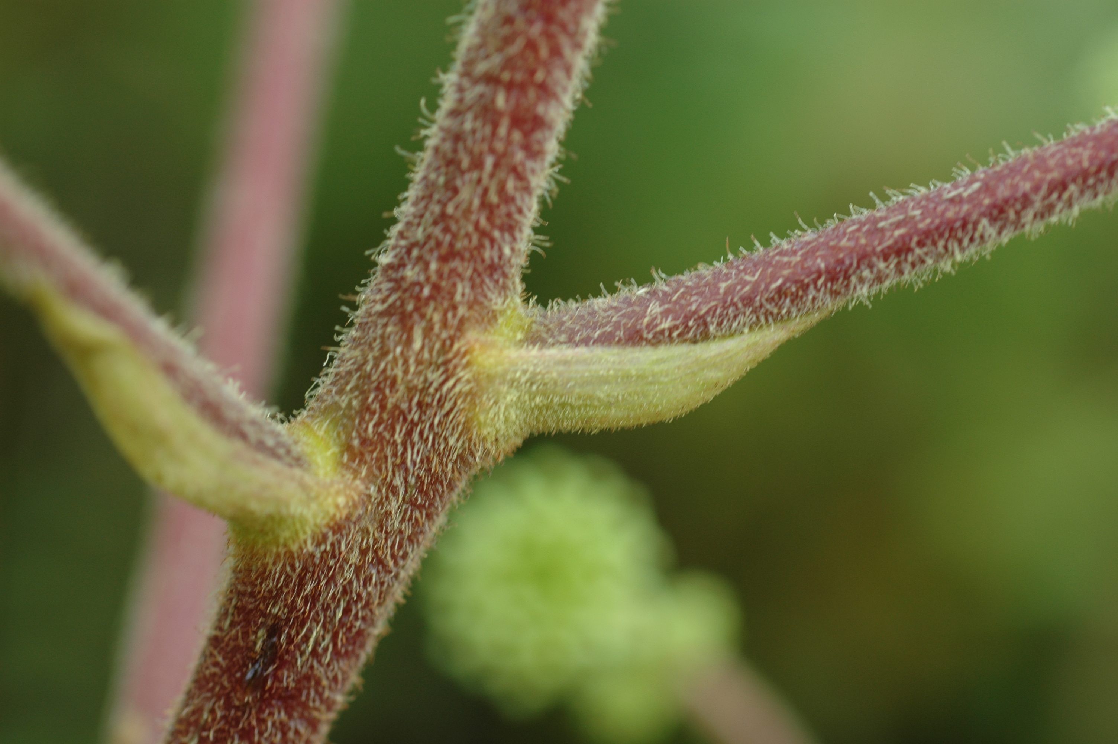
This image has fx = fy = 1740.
3cm: is the green flower bud cluster wider than that?
Answer:
Nope.
Depth estimate for the green flower bud cluster, please.
Answer:
Estimated at 7.8cm.
